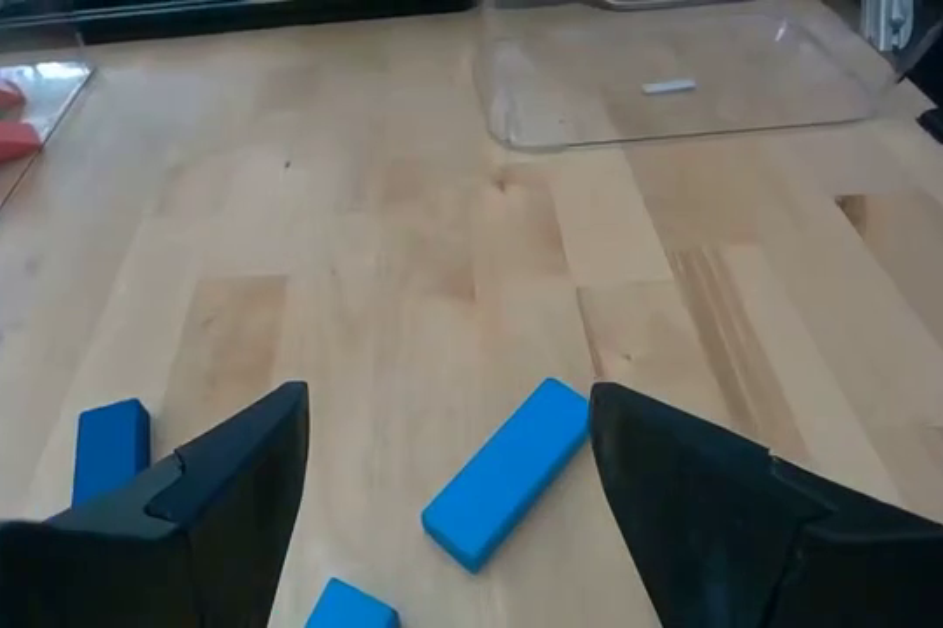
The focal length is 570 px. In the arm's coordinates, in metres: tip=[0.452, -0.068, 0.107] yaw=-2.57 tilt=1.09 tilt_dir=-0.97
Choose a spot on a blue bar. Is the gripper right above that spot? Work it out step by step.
Blue bar: pixel (510, 473)
Going straight down, the gripper lands at: (447, 594)
Offset right in the picture: about 0.025 m
Offset up in the picture: about 0.035 m
Picture right, in the arm's axes = (cos(yaw), sin(yaw)) = (cos(-2.57), sin(-2.57)) = (-0.841, -0.541)
Picture up, in the arm's axes = (-sin(yaw), cos(yaw)) = (0.541, -0.841)
Move = offset right * picture right + offset up * picture up = 0.025 * (-0.841, -0.541) + 0.035 * (0.541, -0.841) = (-0.002, -0.043) m
Goal = tip + move = (0.452, -0.068) + (-0.002, -0.043) = (0.450, -0.111) m
Length of the move = sqrt((-0.002)^2 + (-0.043)^2) = 0.043 m
Lined up (within 0.02 m)? 0.043 >= 0.02, so no
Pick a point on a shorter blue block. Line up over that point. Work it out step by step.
Shorter blue block: pixel (110, 452)
Going straight down, the gripper lands at: (447, 594)
Offset right in the picture: about -0.127 m
Offset up in the picture: about 0.050 m
Picture right, in the arm's axes = (cos(yaw), sin(yaw)) = (cos(-2.57), sin(-2.57)) = (-0.841, -0.541)
Picture up, in the arm's axes = (-sin(yaw), cos(yaw)) = (0.541, -0.841)
Move = offset right * picture right + offset up * picture up = -0.127 * (-0.841, -0.541) + 0.050 * (0.541, -0.841) = (0.134, 0.027) m
Goal = tip + move = (0.452, -0.068) + (0.134, 0.027) = (0.586, -0.041) m
Length of the move = sqrt(0.134^2 + 0.027^2) = 0.137 m
Lined up to begin with (within 0.02 m)? 0.137 >= 0.02, so no
